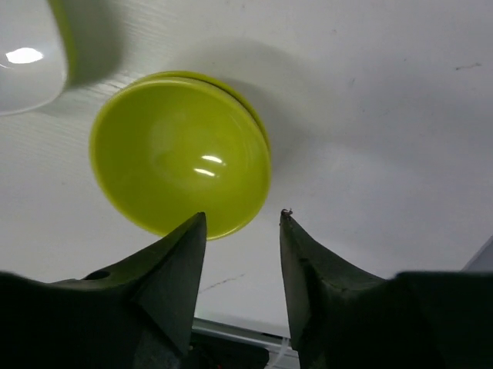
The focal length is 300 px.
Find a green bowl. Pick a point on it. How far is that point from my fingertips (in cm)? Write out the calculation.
Where the fingertips would meet: at (241, 220), depth ~ 14.9 cm
Green bowl: at (181, 154), depth ~ 22.9 cm
Forward = object depth - fingertip depth = 22.9 - 14.9 = 8.0 cm
Right of the fingertips ~ -4.9 cm
Down from the fingertips ~ -4.0 cm
Straight-line distance = sqrt(forward**2 + right**2 + down**2) = sqrt(8.0**2 + (-4.9)**2 + (-4.0)**2) = 10.2 cm
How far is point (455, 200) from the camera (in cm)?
27.0
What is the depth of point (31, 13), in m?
0.197
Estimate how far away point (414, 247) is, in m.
0.297
